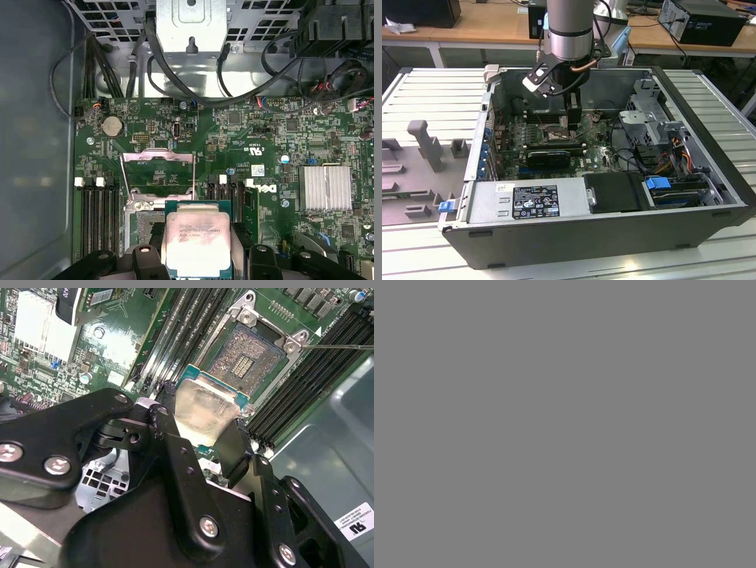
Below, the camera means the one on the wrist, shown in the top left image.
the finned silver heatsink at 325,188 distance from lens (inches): 8.6
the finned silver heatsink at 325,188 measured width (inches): 1.8
